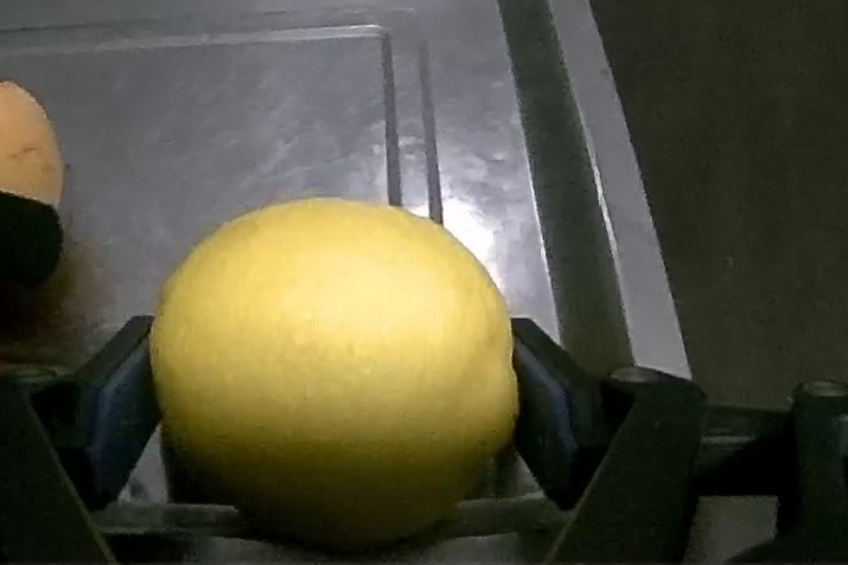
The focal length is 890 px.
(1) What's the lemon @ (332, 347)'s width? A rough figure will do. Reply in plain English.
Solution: Somewhere near 0.05 meters.
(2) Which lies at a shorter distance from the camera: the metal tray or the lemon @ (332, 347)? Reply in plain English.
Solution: It's the lemon.
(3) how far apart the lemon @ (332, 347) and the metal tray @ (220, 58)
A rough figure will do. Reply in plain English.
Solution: Approximately 0.13 meters.
